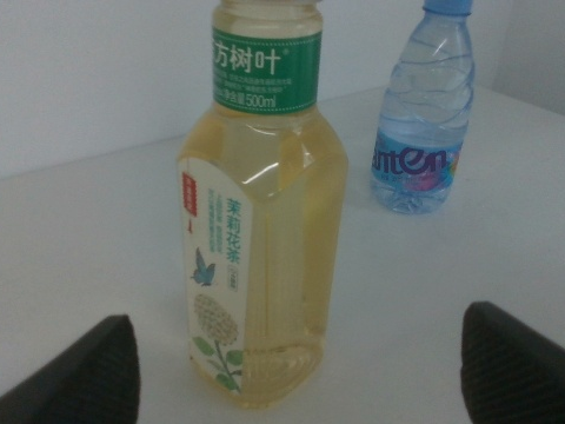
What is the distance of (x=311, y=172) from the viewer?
212 mm

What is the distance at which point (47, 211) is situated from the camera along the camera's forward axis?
1.364 feet

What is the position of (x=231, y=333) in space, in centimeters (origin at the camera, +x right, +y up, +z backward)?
(-2.3, -5.5, -24.2)

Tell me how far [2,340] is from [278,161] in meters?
0.20

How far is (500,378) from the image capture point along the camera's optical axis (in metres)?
0.10

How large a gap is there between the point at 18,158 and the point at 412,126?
1.088ft

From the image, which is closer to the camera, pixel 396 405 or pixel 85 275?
pixel 396 405

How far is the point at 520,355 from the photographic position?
0.303 ft

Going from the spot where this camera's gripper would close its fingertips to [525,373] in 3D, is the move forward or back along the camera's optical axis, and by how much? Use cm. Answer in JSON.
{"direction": "back", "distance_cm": 2.9}

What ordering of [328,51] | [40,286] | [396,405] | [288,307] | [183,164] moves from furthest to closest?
[328,51] → [40,286] → [396,405] → [288,307] → [183,164]

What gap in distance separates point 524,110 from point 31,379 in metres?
0.68

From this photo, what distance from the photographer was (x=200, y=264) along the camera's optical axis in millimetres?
227

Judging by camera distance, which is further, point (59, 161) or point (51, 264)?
point (59, 161)

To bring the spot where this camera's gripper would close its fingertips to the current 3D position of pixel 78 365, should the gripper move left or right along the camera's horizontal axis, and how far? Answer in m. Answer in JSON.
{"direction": "left", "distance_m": 0.040}

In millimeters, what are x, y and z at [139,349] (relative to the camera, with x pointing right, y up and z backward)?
(-79, -76, -296)

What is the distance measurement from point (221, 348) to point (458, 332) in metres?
0.15

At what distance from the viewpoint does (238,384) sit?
0.857ft

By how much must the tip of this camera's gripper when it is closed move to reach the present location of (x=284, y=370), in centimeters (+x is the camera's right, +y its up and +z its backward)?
(-0.4, -4.8, -14.7)

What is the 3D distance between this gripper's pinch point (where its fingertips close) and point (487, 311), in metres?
0.04

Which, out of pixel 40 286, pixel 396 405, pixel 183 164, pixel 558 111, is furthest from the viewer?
pixel 558 111

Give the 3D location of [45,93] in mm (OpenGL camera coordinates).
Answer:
(-200, 100, -453)

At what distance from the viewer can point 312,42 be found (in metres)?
0.19

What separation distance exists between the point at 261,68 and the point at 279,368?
151mm

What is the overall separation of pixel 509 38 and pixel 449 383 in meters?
0.69

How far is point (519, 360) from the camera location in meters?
0.09

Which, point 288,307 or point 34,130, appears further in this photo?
point 34,130

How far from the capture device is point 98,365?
97 millimetres
